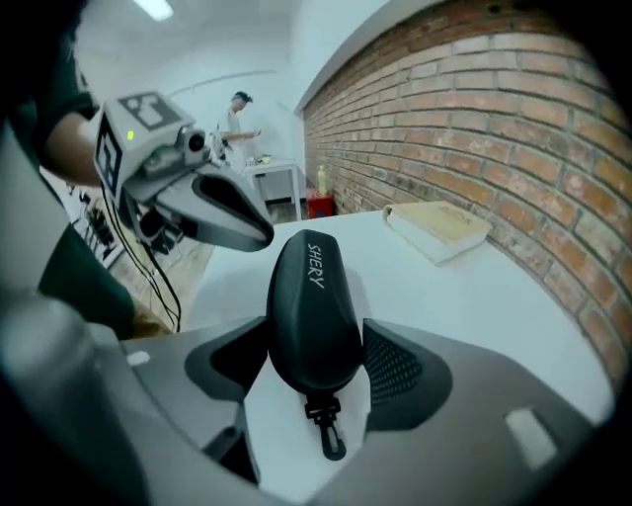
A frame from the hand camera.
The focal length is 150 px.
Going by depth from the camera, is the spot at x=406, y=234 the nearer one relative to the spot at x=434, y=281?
Nope
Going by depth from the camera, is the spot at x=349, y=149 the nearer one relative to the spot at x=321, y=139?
Yep
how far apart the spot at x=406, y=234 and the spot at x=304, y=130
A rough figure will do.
Approximately 8 feet
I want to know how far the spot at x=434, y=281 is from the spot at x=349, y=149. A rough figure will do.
Approximately 3 feet
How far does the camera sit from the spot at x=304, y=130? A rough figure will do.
Approximately 6 feet
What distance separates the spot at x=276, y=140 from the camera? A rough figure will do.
Approximately 6 feet
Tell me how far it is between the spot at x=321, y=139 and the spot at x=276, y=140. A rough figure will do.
Approximately 4 feet
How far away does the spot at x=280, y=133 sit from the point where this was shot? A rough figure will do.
Approximately 6 feet
